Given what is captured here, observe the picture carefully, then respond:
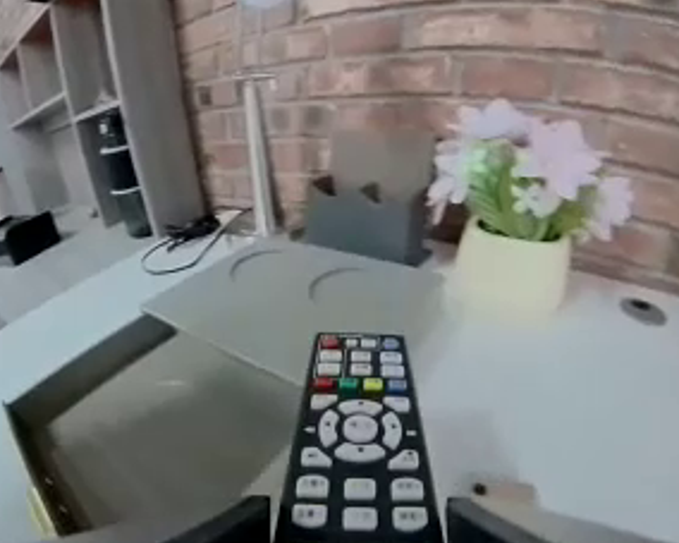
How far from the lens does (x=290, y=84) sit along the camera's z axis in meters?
0.568

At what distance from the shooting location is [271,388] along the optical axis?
0.280 meters

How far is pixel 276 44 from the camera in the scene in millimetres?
548

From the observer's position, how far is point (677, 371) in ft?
0.829

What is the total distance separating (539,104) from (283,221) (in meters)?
0.402

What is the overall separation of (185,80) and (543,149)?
0.699 m

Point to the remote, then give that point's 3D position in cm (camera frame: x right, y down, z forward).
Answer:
[352,529], at (0.3, 7.9, 9.4)

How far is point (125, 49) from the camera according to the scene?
1.875 ft

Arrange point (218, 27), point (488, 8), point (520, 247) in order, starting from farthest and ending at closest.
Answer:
point (218, 27) → point (488, 8) → point (520, 247)

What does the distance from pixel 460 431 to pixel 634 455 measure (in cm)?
13.3

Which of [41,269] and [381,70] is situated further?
[41,269]

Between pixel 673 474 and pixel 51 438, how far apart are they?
488 millimetres

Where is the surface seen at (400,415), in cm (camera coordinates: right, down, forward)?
(2.3, 5.3, 12.6)

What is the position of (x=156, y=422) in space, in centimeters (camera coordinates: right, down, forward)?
(-14.8, 11.6, 25.6)

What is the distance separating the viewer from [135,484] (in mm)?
206

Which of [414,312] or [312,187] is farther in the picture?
[312,187]

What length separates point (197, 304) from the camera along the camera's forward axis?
1.082 ft

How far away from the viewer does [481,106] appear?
427 mm
